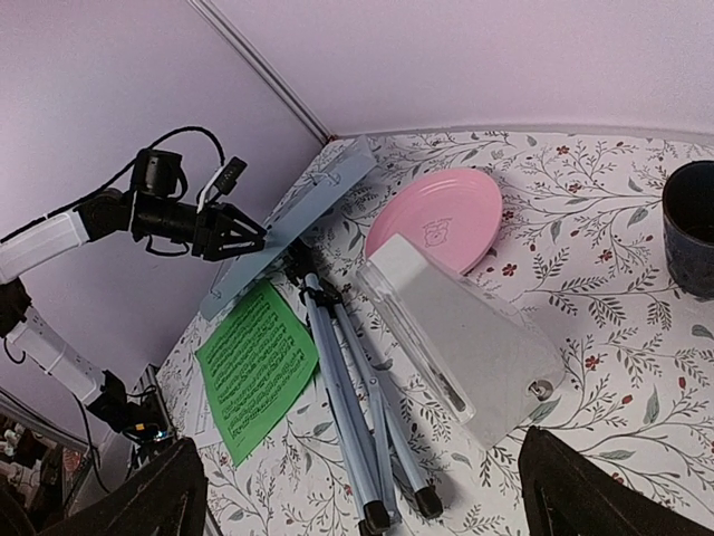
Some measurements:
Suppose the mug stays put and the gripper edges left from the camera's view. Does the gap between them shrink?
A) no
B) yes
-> A) no
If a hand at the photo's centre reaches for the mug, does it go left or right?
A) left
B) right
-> B) right
